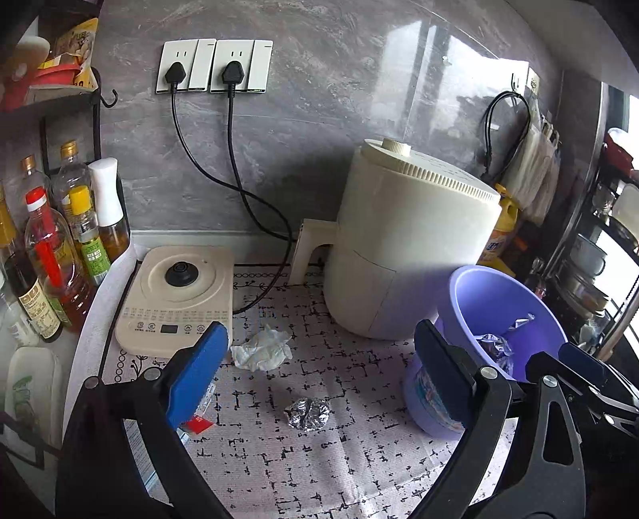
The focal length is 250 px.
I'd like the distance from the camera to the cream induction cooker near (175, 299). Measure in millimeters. roughly 309 mm
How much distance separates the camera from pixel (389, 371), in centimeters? roughly 31.5 cm
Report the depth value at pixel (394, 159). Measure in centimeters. roughly 23.0 cm
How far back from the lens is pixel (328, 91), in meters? roughly 0.327 m
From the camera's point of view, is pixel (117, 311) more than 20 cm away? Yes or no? yes
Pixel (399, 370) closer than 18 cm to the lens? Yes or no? no
